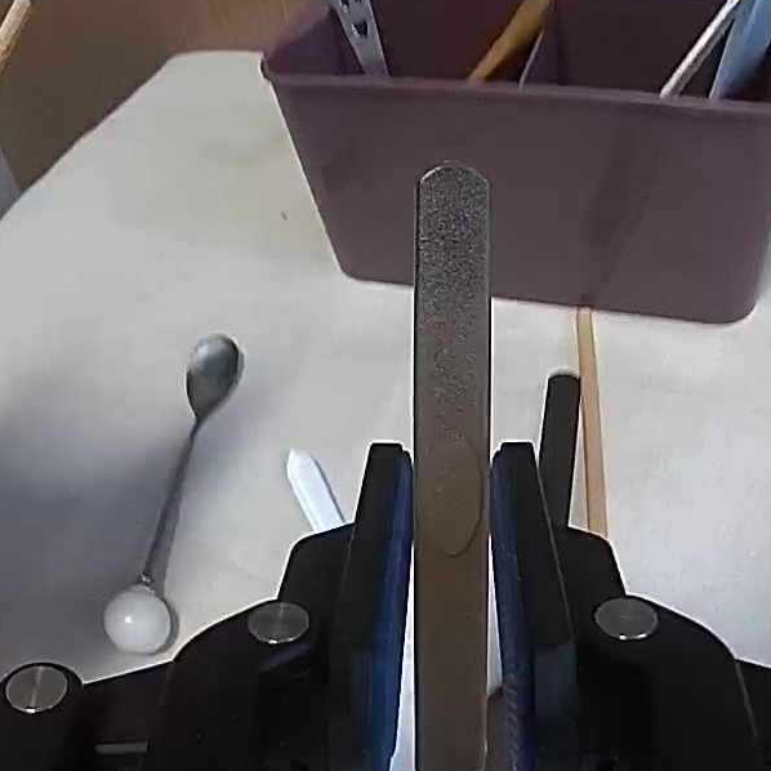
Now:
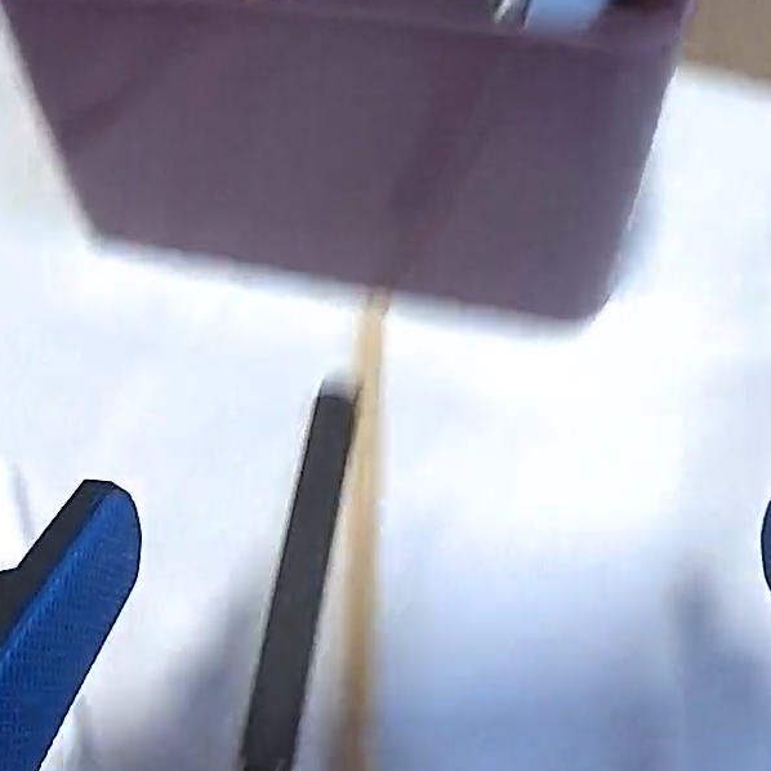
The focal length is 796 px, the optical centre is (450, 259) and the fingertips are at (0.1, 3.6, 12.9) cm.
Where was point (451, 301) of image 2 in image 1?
[636, 315]
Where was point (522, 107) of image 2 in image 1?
[686, 160]
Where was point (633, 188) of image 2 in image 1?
out of view
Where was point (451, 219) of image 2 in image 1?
[632, 249]
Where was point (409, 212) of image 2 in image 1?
[599, 245]
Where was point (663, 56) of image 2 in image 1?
out of view
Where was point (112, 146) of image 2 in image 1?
[349, 199]
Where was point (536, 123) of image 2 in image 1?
[702, 172]
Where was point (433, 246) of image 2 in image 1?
[619, 271]
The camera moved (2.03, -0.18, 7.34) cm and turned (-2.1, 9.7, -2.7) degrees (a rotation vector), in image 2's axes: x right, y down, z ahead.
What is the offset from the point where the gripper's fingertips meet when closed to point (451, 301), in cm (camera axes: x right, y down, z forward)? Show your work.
Match in image 1: (636, 315)
Lens distortion: too large to triangulate
Estimated depth ≈ 23.1 cm
Right of the camera = (x - centre x) × depth / focal length = (451 - 450) × 23.1 / 796 = 0.0 cm
Down from the camera = (y - centre y) × depth / focal length = (301 - 259) × 23.1 / 796 = 1.2 cm
From the fingertips = (right, down, depth) - fingertips = (0.0, 1.2, 23.1) - (0.1, 3.6, 12.9) = (-0.1, -2.4, 10.2) cm
Between the fingers? no
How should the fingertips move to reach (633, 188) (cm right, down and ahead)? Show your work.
Match in image 1: out of view, so can't triangulate
Estimated depth ≈ 19.7 cm
Right of the camera = (x - centre x) × depth / focal length = (633 - 450) × 19.7 / 796 = 4.5 cm
Down from the camera = (y - centre y) × depth / focal length = (188 - 259) × 19.7 / 796 = -1.8 cm
From the fingertips = (right, down, depth) - fingertips = (4.5, -1.8, 19.7) - (0.1, 3.6, 12.9) = (4.4, -5.4, 6.8) cm
Between the fingers? no
